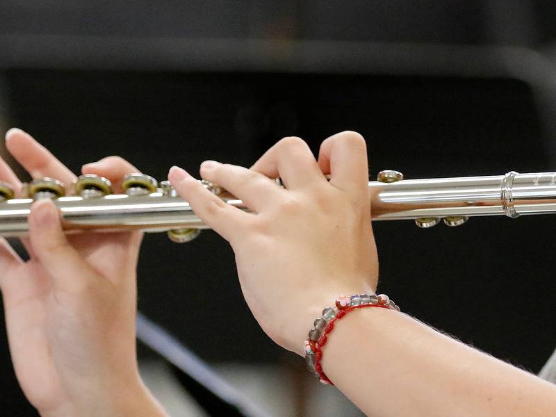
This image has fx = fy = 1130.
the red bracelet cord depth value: 21 inches
